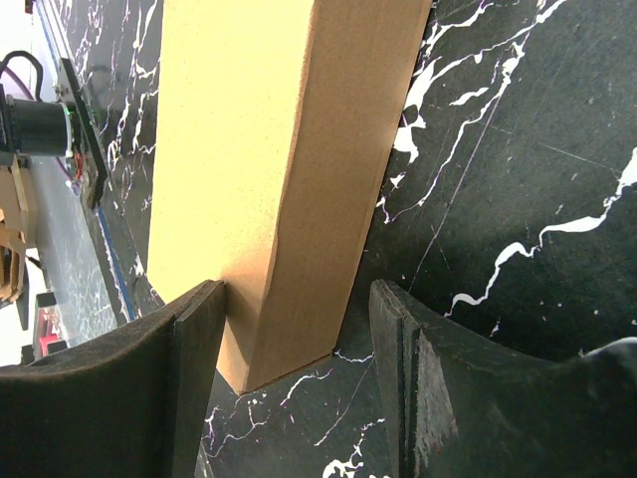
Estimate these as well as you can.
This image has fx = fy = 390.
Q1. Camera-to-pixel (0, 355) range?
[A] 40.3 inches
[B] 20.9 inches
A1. [A] 40.3 inches

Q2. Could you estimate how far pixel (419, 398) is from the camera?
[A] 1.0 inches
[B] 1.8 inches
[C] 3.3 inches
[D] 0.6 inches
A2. [C] 3.3 inches

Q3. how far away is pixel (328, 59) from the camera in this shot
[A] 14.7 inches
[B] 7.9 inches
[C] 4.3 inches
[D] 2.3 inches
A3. [C] 4.3 inches

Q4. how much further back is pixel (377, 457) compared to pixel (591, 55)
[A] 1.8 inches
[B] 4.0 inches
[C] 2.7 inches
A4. [C] 2.7 inches

